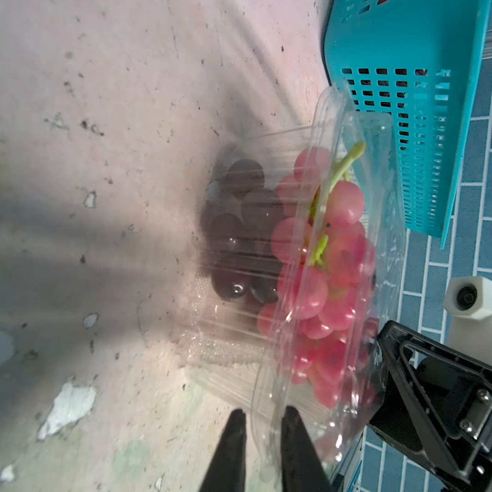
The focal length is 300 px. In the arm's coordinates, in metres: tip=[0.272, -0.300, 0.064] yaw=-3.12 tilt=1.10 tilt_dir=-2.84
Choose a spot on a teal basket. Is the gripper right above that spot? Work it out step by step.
Teal basket: at (407, 22)
Spot straight below the gripper: (147, 363)
Error right in the image ≈ 0.162 m
Error up in the image ≈ 0.155 m
Image right, in the arm's axes = (cos(yaw), sin(yaw)) = (cos(-3.12), sin(-3.12)) = (-1.000, -0.022)
Image up, in the arm's axes = (-sin(yaw), cos(yaw)) = (0.022, -1.000)
Move = error right × image right + error up × image up = 0.162 × (-1.000, -0.022) + 0.155 × (0.022, -1.000) = (-0.159, -0.159) m
Goal = tip + move = (0.272, -0.300) + (-0.159, -0.159) = (0.113, -0.459) m
Distance to move = √((-0.159)² + (-0.159)²) = 0.225 m
Lined up (within 0.02 m)? 0.225 ≥ 0.02, so no
